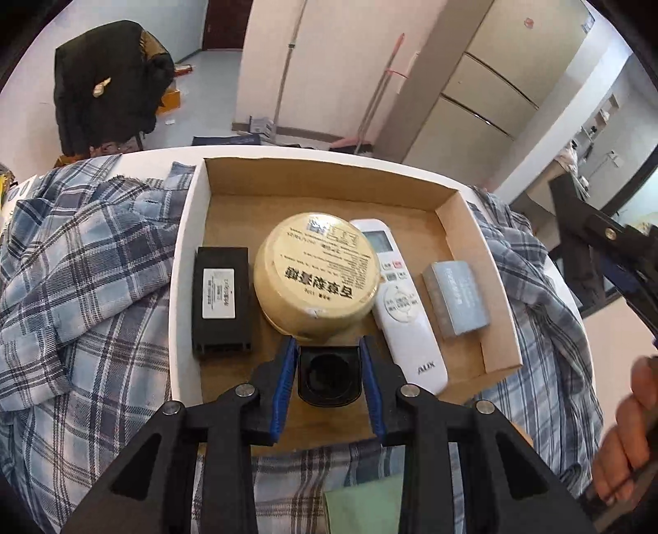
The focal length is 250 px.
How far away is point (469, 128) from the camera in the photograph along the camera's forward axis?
91.0 cm

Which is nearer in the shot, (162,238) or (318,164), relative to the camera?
(162,238)

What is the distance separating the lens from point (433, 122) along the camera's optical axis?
0.919m

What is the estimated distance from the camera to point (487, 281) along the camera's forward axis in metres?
0.194

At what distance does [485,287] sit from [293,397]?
0.182 meters

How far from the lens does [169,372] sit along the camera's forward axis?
12.4 cm

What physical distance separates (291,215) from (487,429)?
184 millimetres

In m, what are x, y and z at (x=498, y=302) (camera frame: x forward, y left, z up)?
(0.181, -0.146, -0.021)

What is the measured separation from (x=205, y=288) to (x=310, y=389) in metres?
0.081

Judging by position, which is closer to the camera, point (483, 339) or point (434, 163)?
point (483, 339)

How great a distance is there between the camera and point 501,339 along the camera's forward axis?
17.5 centimetres

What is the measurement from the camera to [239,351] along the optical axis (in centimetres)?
13.0

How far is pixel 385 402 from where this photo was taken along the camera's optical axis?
0.072 metres

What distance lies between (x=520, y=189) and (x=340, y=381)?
1910 millimetres

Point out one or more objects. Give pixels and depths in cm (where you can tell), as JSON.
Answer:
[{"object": "shallow cardboard box", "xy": [188, 262], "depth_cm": 12.7}, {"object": "grey box", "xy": [456, 298], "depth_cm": 18.5}, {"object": "white AUX remote", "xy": [405, 312], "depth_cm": 16.9}, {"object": "plaid shirt", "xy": [83, 254]}, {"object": "round yellow tin", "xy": [316, 272], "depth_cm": 12.6}, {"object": "black block", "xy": [221, 298], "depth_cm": 13.4}]

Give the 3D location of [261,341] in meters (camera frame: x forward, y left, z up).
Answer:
(0.148, 0.041, -0.039)

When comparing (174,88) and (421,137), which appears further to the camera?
(174,88)

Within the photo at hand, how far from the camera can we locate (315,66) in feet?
3.315
